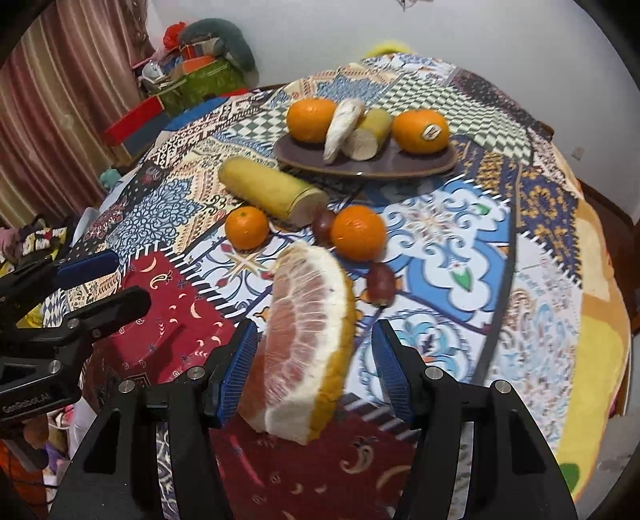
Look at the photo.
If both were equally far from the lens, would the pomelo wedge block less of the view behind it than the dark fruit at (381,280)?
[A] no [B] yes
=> A
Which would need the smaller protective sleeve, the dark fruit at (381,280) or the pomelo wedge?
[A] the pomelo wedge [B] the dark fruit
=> B
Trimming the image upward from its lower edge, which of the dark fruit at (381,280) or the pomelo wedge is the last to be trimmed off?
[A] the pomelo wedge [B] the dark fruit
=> B
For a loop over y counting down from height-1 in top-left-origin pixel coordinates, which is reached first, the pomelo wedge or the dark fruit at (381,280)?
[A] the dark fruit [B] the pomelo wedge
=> B
